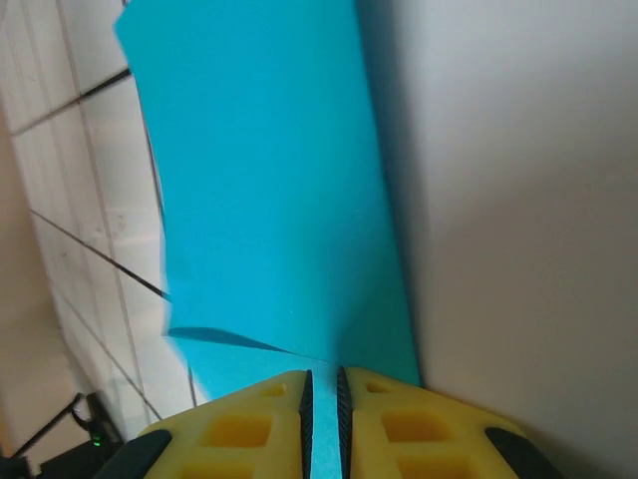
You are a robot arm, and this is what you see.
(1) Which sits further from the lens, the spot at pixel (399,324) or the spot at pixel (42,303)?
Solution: The spot at pixel (42,303)
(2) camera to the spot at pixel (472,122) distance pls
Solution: About 6.1 centimeters
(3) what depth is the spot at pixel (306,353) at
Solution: About 10.0 centimeters
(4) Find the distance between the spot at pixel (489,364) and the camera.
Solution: About 6.8 centimeters
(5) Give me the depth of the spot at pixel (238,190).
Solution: About 10.5 centimeters
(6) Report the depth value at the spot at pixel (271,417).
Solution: About 6.9 centimeters
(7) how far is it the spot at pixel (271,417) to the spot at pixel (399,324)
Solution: About 2.9 centimeters
